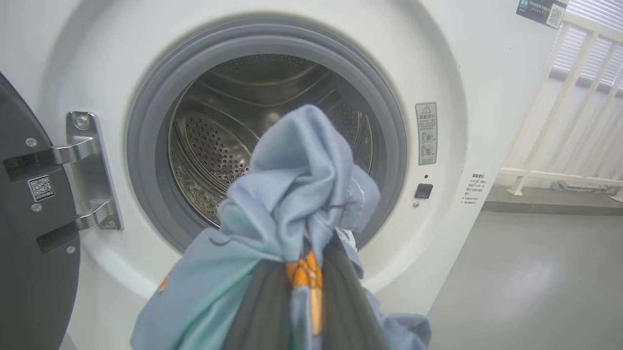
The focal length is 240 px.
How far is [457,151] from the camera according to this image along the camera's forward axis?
29.6 centimetres

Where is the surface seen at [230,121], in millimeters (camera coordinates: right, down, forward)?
(-189, -114, 581)

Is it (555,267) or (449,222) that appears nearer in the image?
(449,222)

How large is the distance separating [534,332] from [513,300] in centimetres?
11.5

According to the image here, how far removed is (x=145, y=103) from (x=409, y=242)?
0.383m

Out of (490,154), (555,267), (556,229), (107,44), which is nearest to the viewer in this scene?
(107,44)

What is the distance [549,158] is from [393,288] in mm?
1563

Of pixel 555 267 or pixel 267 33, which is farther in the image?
pixel 555 267

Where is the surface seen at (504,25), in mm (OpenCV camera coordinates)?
(200, -146, 231)

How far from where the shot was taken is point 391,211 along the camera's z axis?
34.0 cm

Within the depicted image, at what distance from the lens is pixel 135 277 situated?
31.7 centimetres

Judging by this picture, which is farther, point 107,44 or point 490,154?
point 490,154

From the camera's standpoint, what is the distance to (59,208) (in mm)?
210

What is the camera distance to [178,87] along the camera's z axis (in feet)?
0.751

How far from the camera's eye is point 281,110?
0.562 meters

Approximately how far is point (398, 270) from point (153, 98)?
39.3 cm

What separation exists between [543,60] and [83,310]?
667 millimetres

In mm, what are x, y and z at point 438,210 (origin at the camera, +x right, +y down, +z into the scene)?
(184, 60, 336)

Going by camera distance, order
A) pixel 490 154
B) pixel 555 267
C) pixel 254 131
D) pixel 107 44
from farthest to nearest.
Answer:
pixel 555 267 → pixel 254 131 → pixel 490 154 → pixel 107 44

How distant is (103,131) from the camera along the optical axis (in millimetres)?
238

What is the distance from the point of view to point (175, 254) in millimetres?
318

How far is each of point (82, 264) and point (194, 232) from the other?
0.441 ft

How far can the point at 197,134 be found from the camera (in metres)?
0.590
